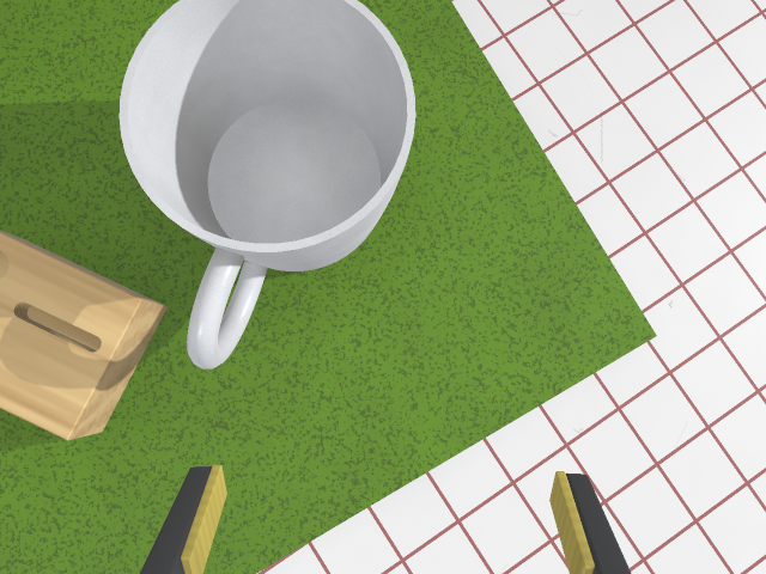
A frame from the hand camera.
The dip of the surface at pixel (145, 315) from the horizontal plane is 90°.
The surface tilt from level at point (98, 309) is 0°.
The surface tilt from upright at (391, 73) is 3°.
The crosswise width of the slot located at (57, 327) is 0.006 m.
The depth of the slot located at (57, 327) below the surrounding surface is 0.009 m.
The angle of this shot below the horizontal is 82°.
